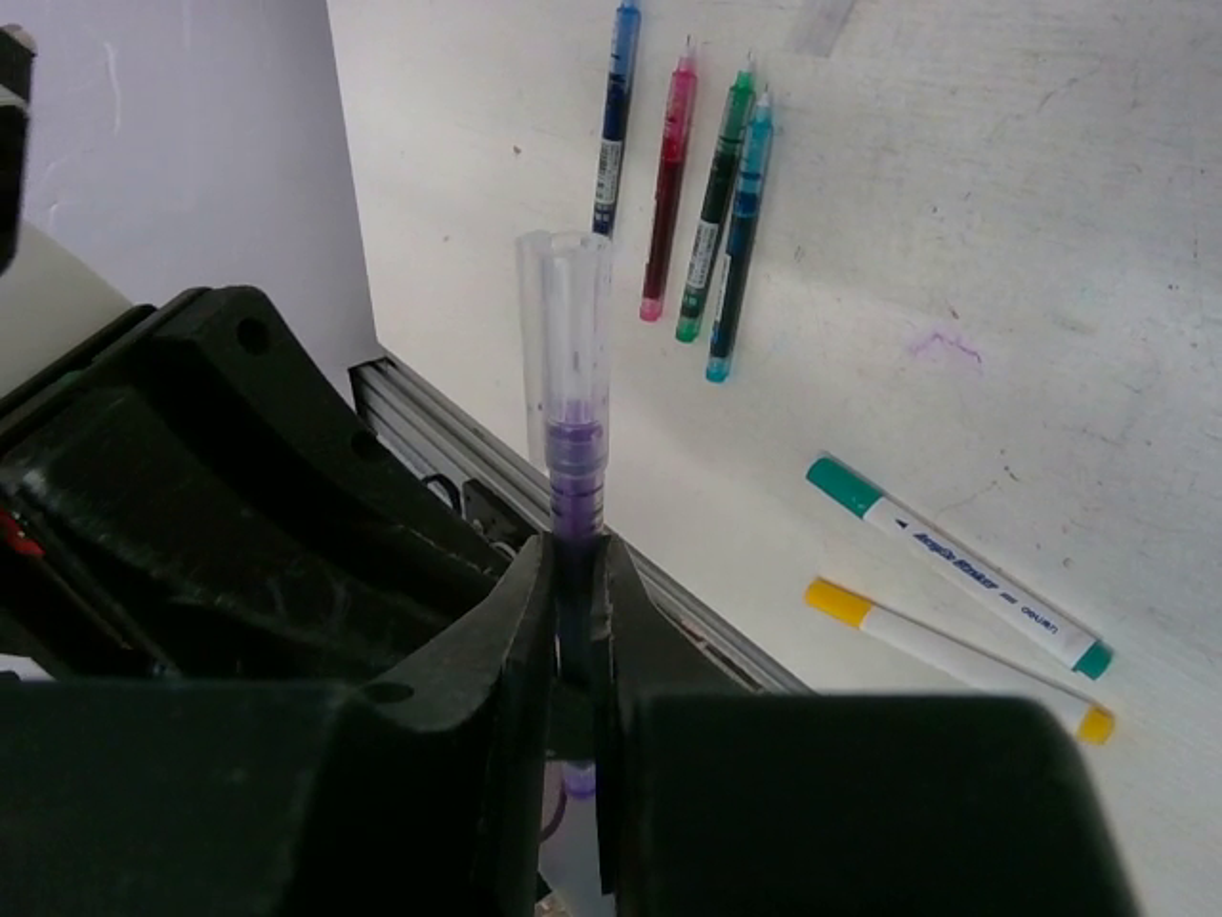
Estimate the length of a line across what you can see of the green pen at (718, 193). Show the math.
Real span ≈ 11.8 cm
Edges: (684, 341), (750, 57)
Apparent span = √((750 − 684)² + (341 − 57)²) = 292 px
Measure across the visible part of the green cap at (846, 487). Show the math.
Real span ≈ 3.0 cm
Edges: (812, 464), (872, 505)
Apparent span = √((872 − 812)² + (505 − 464)²) = 73 px
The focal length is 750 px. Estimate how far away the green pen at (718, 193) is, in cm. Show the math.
Depth = focal length × real span / apparent span = 750 × 11.8 / 292 = 30.3 cm
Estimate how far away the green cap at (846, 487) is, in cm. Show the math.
Depth = focal length × real span / apparent span = 750 × 3.0 / 73 = 30.8 cm
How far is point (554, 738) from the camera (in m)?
0.16
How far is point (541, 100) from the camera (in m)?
0.38
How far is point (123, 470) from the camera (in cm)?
12.4
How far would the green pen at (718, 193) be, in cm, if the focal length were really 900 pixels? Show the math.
Depth = focal length × real span / apparent span = 900 × 11.8 / 292 = 36.4 cm
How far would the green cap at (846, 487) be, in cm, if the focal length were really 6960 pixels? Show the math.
Depth = focal length × real span / apparent span = 6960 × 3.0 / 73 = 286.0 cm
